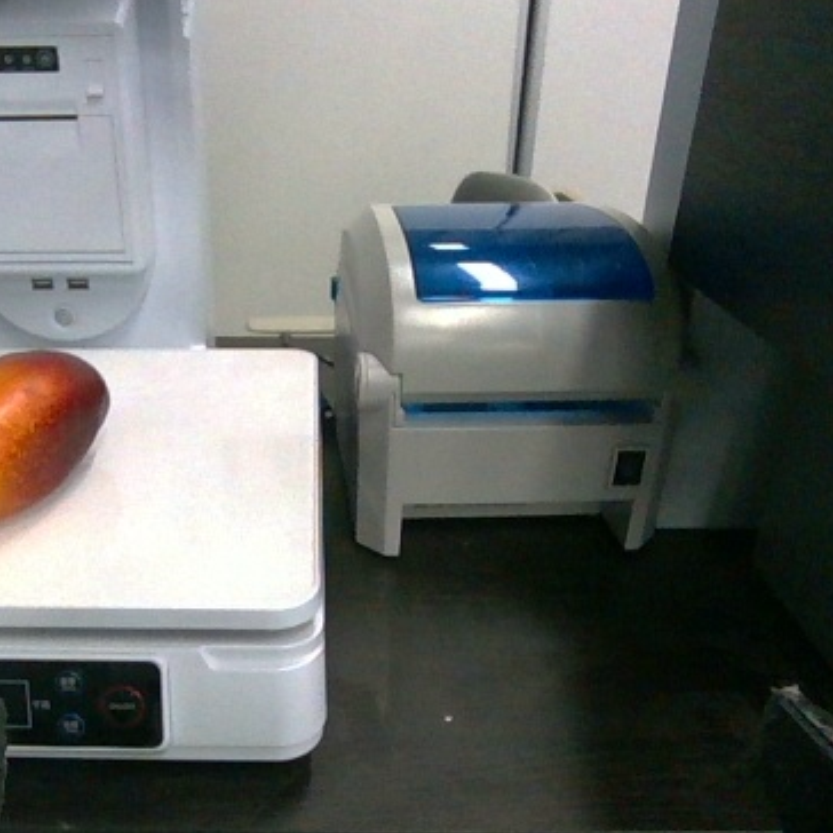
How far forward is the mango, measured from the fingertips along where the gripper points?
0.266 m
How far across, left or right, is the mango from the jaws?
Left 0.126 m
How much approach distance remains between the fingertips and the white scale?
0.205 m
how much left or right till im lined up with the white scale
Left 0.095 m
